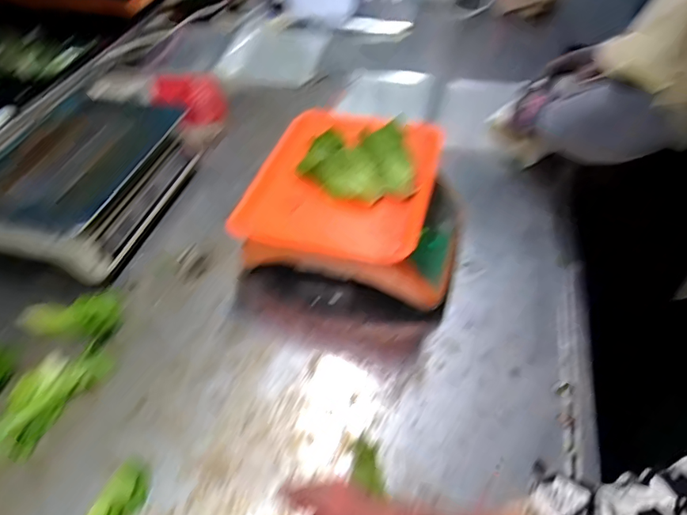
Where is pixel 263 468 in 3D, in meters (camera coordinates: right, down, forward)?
(-0.088, 0.231, 0.525)

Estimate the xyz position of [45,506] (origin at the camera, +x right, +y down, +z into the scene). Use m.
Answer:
(-0.312, 0.261, 0.496)

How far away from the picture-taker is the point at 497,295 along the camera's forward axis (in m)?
0.713

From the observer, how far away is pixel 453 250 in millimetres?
754

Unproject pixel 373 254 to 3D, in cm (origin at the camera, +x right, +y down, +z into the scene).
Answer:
(3.7, -0.4, 60.9)

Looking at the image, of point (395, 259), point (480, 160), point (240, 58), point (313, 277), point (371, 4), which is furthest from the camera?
point (371, 4)

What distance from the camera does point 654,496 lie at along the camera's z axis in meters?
0.320

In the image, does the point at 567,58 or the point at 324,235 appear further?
the point at 567,58

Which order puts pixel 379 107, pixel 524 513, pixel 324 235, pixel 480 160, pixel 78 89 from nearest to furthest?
pixel 524 513, pixel 324 235, pixel 480 160, pixel 78 89, pixel 379 107

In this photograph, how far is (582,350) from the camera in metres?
0.620

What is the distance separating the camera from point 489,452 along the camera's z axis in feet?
1.772

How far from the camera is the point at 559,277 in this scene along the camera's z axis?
2.441 ft

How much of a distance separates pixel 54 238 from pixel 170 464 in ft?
1.176

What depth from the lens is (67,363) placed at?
60.9 centimetres

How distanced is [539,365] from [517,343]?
0.127 ft

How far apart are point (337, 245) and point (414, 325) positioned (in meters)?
0.165

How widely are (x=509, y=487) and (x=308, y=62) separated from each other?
121.9cm

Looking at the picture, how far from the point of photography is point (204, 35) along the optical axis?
1461 millimetres

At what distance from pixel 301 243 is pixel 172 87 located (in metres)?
0.674

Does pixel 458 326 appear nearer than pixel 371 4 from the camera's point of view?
Yes

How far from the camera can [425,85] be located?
46.01 inches

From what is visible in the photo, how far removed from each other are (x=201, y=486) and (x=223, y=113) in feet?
2.737

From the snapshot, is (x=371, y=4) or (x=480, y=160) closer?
(x=480, y=160)
